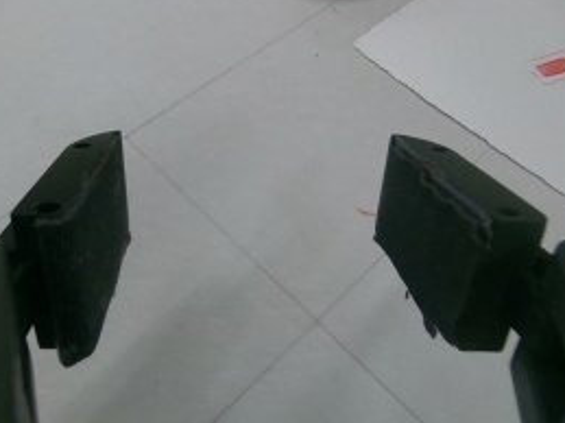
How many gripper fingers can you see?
Two.
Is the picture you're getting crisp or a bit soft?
It's a bit soft and grainy, though the main shapes are still easy to make out.
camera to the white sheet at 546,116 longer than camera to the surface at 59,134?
Yes.
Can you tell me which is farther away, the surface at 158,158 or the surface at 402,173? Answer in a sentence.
Out of the surface at 158,158 and the surface at 402,173, the one further from the camera is the surface at 158,158.
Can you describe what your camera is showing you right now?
I'm looking down at a pale grey-white surface marked with thin, straight lines that cross each other. My two dark gripper fingers are open on the left and right, with nothing held between them. At the upper right is part of a white sheet with a rough edge and a red mark on it.
